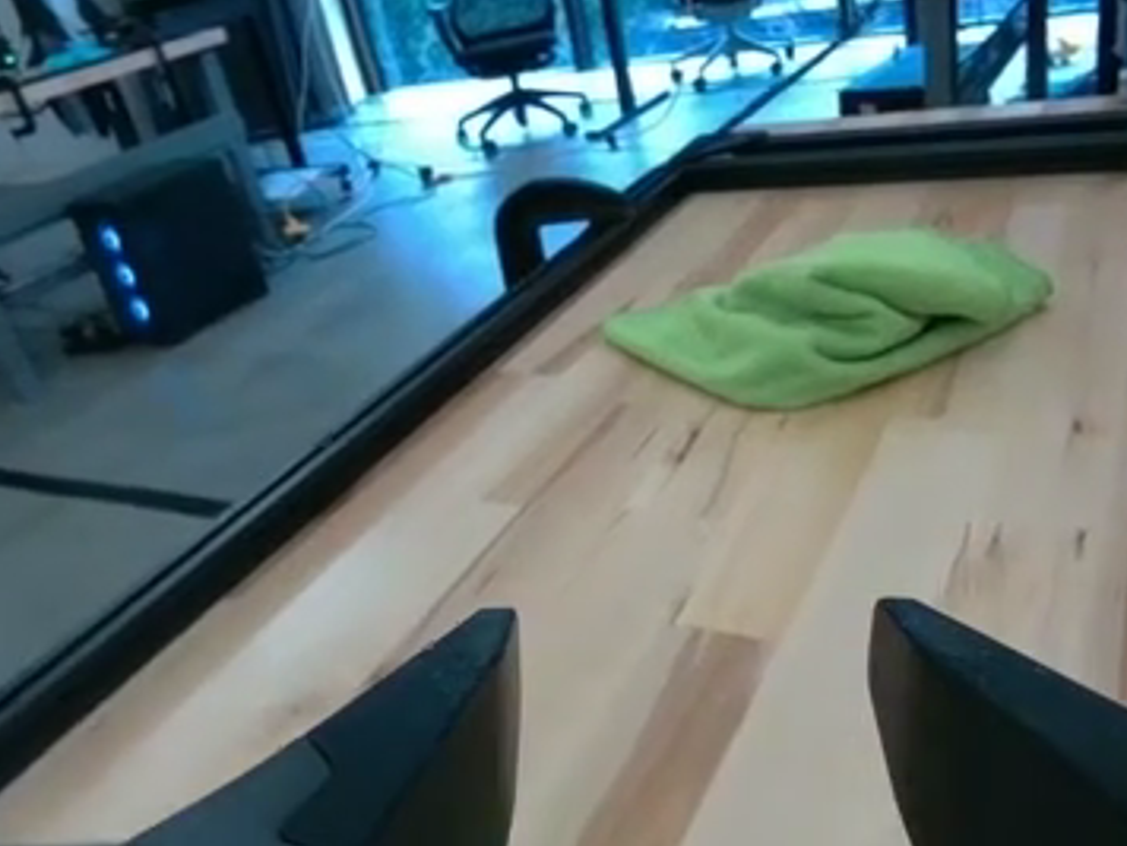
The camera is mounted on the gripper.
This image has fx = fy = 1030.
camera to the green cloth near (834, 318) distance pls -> The green cloth near (834, 318) sits about 45.4 cm away.
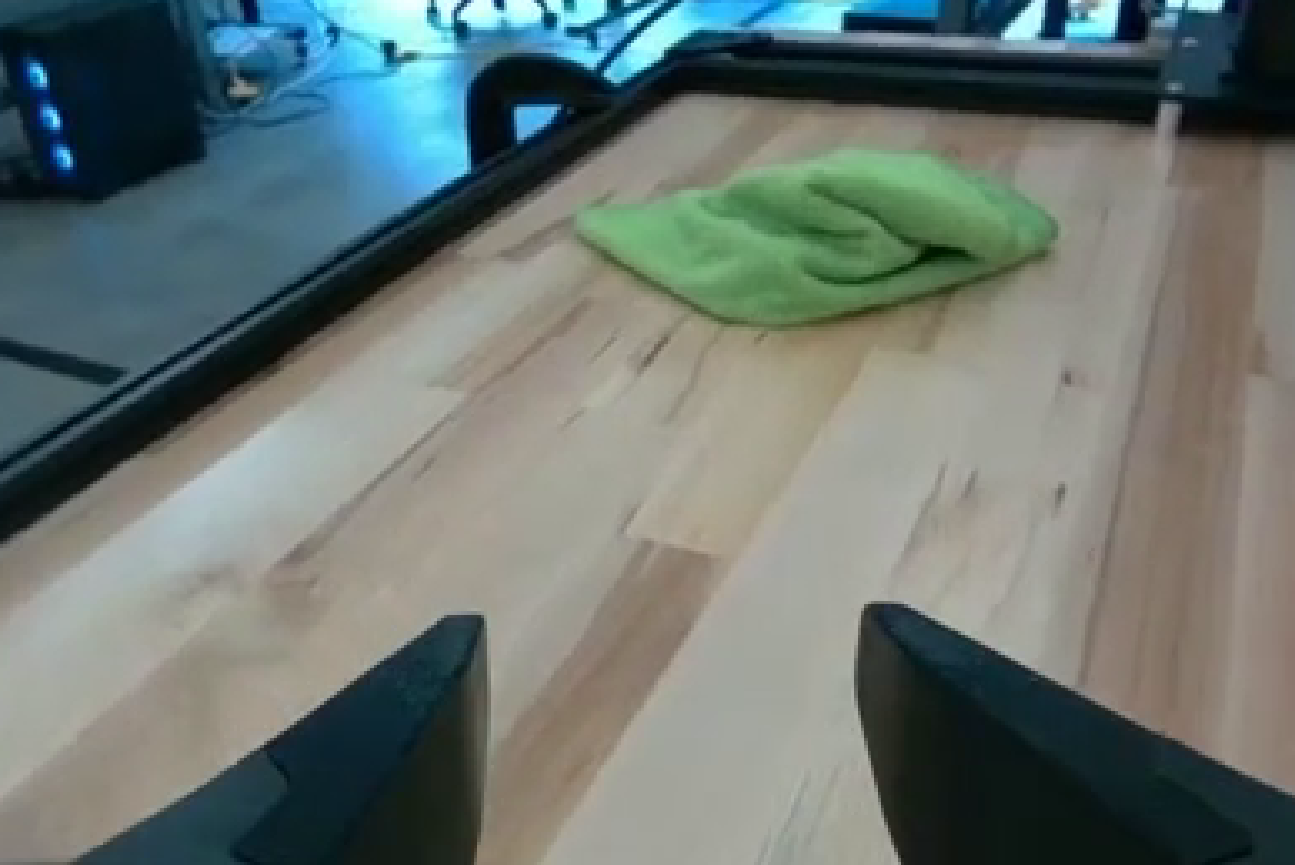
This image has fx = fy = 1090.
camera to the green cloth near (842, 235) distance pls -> The green cloth near (842, 235) sits about 44.4 cm away.
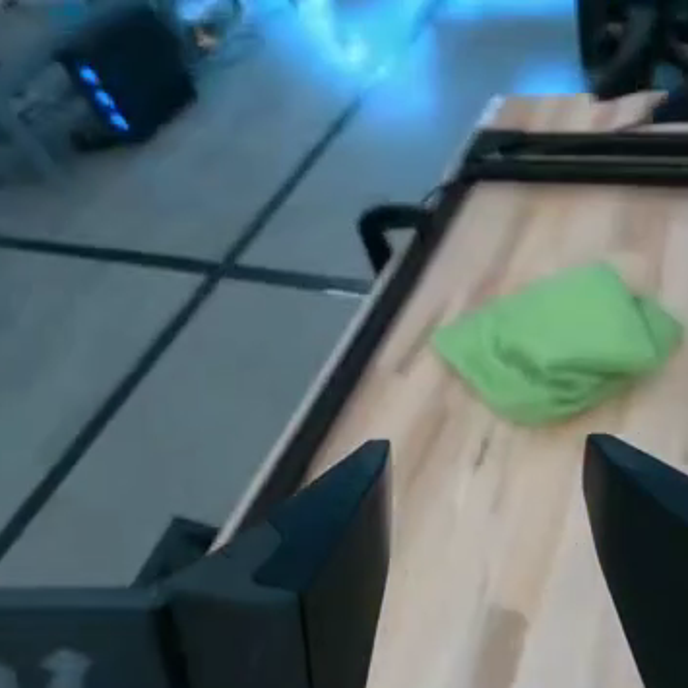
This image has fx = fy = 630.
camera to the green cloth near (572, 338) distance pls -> The green cloth near (572, 338) sits about 50.8 cm away.
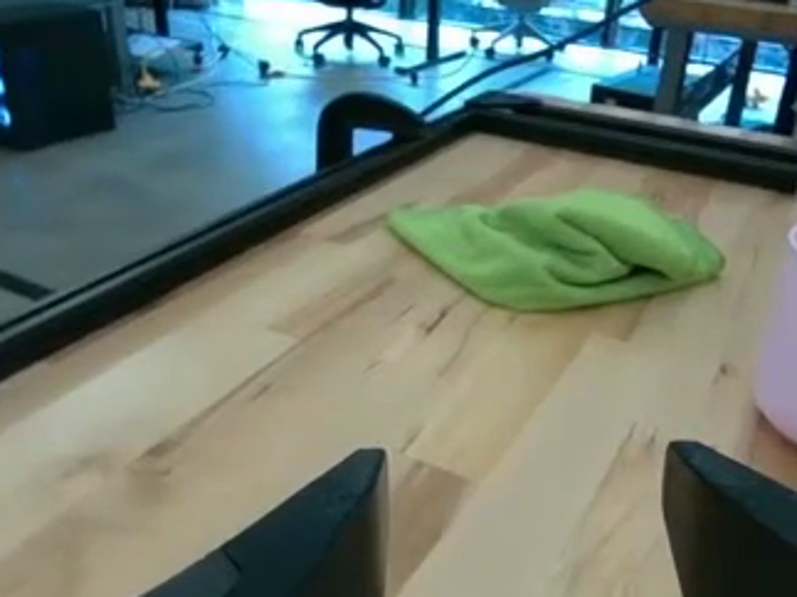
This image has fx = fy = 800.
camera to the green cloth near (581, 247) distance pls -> The green cloth near (581, 247) sits about 46.0 cm away.
